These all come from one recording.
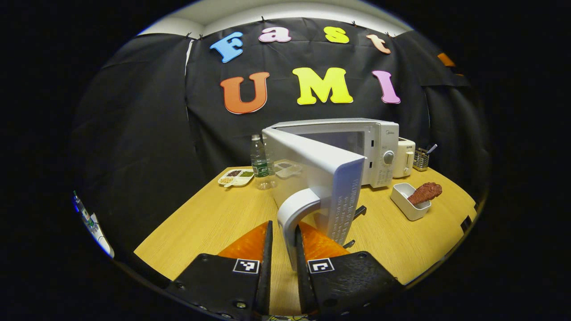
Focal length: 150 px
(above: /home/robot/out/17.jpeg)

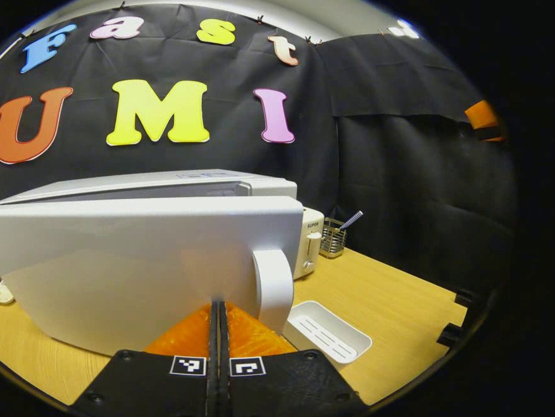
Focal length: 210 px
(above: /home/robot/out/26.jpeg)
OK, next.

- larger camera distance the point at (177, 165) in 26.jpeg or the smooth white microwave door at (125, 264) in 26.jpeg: The point at (177, 165) in 26.jpeg
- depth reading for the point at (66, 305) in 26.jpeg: 7.6 cm
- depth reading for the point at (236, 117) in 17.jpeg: 78.1 cm
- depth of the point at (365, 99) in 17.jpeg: 71.6 cm
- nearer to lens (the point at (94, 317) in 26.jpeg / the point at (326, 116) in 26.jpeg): The point at (94, 317) in 26.jpeg
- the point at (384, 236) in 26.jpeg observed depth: 98.5 cm
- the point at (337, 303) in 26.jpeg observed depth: 37.0 cm
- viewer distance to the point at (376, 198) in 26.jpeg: 95.1 cm
